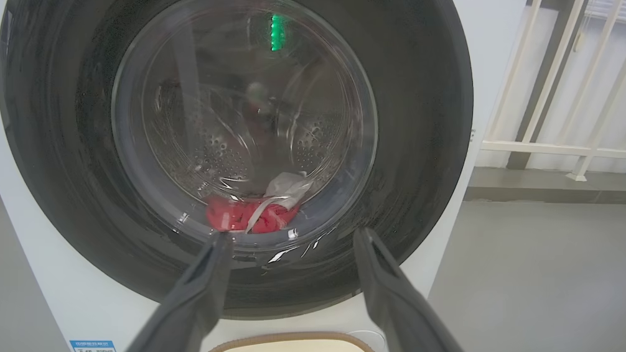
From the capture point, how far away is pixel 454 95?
309 mm

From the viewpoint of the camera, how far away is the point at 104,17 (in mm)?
254

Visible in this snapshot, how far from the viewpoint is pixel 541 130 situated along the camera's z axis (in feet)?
4.754

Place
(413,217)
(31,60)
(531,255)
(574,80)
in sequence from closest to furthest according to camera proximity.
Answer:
(31,60)
(413,217)
(531,255)
(574,80)

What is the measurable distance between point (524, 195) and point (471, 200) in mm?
275

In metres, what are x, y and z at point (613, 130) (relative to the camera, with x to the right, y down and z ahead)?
(1.454, -0.223, 1.443)

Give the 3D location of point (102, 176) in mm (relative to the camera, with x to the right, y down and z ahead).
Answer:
(-233, 0, 325)

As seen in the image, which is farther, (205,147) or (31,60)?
(205,147)

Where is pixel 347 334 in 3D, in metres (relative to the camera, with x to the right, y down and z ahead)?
(0.056, 0.260, 0.485)

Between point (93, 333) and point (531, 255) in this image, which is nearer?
point (93, 333)

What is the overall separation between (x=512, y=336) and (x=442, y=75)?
680 mm

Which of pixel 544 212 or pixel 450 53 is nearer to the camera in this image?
pixel 450 53

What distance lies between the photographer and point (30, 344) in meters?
0.541

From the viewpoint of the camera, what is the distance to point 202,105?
37.1 cm

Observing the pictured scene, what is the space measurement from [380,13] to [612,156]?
1871 millimetres

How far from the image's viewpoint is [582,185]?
139.2 cm

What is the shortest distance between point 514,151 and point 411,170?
146.8 centimetres

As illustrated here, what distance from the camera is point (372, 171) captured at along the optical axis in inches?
14.32

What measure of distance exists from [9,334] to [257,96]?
716 mm

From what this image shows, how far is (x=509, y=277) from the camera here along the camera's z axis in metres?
0.861

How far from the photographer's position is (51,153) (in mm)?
287

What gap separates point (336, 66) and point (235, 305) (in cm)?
32.1

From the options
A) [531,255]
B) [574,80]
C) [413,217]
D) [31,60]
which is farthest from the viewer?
[574,80]
